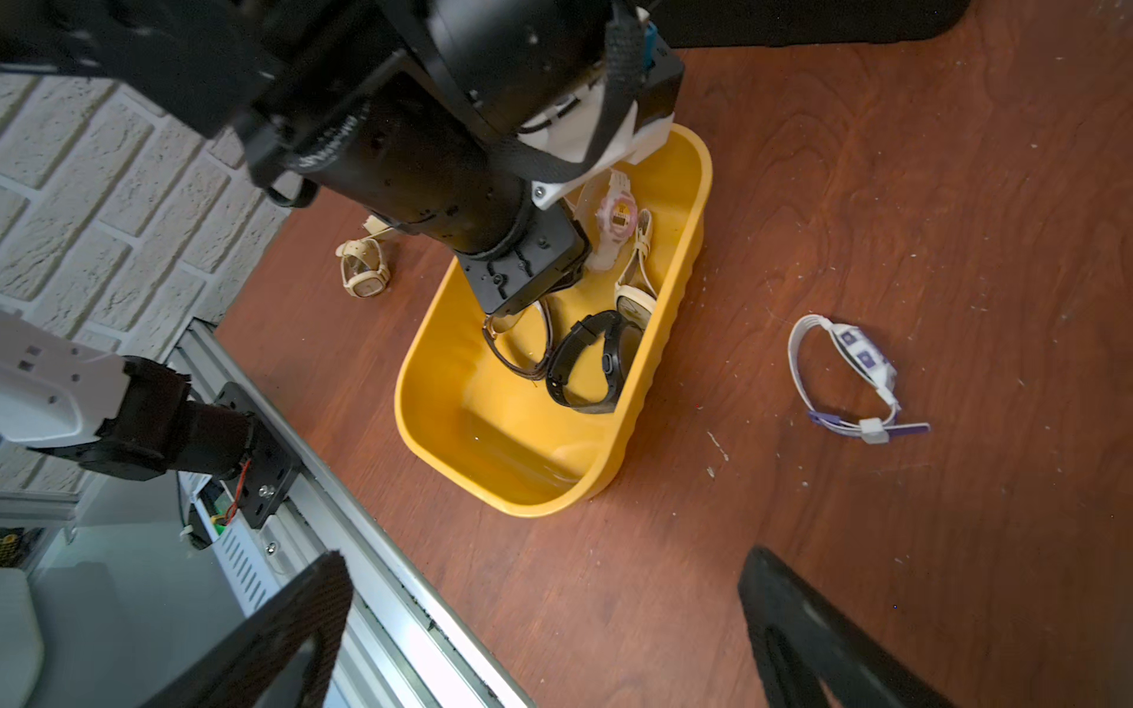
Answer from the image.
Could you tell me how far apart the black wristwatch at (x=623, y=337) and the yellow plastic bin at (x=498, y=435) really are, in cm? As the crow flies, the black wristwatch at (x=623, y=337) to the yellow plastic bin at (x=498, y=435) is 11.6 cm.
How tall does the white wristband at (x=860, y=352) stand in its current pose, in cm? The white wristband at (x=860, y=352) rises 2.8 cm from the work surface.
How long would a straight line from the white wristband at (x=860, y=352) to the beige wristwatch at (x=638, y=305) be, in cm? Between the white wristband at (x=860, y=352) and the beige wristwatch at (x=638, y=305), the distance is 11.9 cm.
